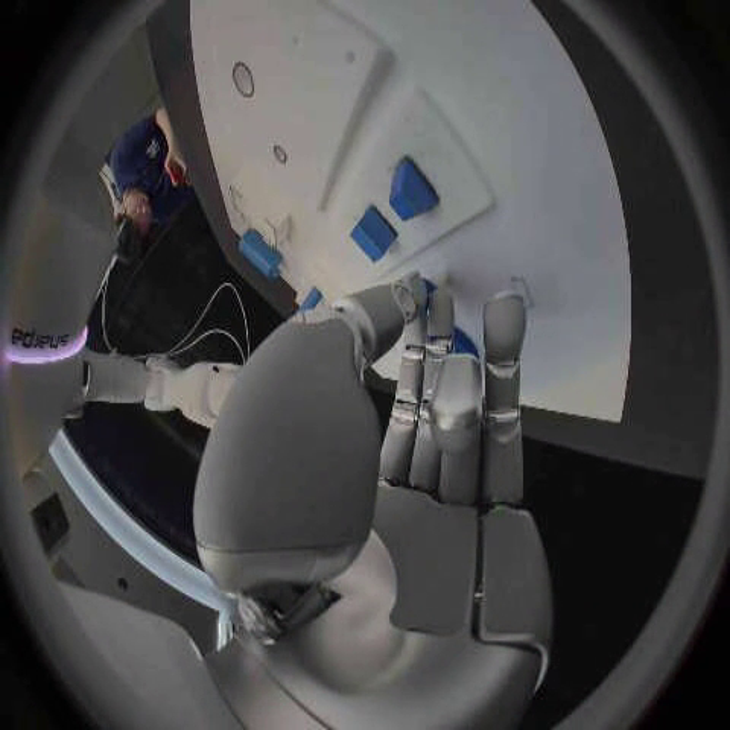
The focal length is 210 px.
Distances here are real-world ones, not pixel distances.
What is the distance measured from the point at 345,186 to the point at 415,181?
0.06 metres

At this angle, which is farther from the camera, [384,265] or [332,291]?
[332,291]

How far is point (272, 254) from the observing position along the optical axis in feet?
0.82

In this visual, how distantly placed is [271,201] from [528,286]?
217mm

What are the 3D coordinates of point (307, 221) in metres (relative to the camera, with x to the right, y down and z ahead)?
(-0.053, -0.102, 0.162)

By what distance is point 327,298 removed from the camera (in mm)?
278

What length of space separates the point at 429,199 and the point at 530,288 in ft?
0.22

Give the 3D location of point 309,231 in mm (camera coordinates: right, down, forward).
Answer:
(-55, -100, 175)

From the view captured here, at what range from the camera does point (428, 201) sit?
0.08m

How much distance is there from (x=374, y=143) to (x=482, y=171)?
0.162 ft

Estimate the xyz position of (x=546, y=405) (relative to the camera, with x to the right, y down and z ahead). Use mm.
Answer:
(164, 29, 148)

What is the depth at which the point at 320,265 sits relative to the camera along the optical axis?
21.6cm

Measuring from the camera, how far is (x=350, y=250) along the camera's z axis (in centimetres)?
16.0

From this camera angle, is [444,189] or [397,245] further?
[397,245]

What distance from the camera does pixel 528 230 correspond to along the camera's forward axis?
0.07 meters

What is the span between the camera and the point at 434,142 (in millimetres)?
61

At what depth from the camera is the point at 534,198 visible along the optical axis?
58 mm

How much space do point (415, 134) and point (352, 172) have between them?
50 millimetres

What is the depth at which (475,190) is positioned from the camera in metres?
0.07

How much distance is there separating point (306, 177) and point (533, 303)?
0.519ft

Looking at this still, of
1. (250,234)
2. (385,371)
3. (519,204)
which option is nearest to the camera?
(519,204)

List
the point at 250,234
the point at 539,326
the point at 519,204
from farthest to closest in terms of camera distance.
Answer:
the point at 250,234 > the point at 539,326 > the point at 519,204

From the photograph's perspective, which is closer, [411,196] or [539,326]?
[411,196]
